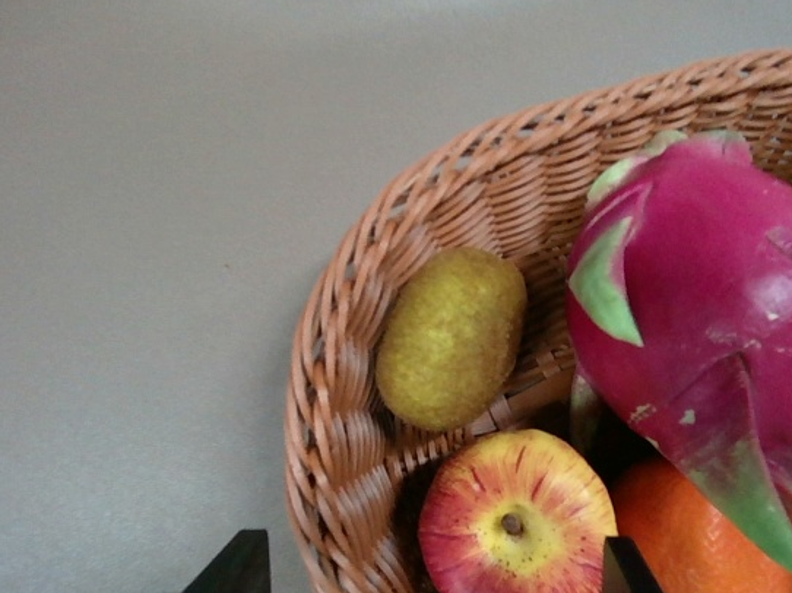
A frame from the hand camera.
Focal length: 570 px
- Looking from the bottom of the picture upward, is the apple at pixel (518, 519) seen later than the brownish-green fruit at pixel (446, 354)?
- no
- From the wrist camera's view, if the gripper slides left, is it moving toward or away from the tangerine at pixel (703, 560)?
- away from
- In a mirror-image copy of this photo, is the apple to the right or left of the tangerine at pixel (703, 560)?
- right
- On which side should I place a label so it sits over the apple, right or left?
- right
